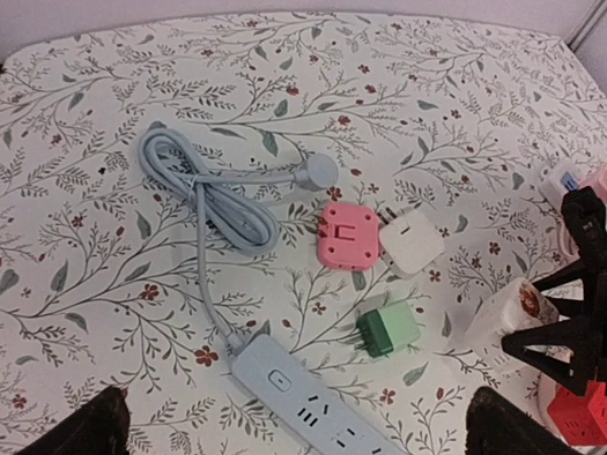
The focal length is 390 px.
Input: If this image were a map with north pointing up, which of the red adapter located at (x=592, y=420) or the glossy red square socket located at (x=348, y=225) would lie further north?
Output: the glossy red square socket
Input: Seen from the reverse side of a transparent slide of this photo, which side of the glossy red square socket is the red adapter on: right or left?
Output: left
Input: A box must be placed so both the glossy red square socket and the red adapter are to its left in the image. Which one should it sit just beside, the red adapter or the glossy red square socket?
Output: the red adapter
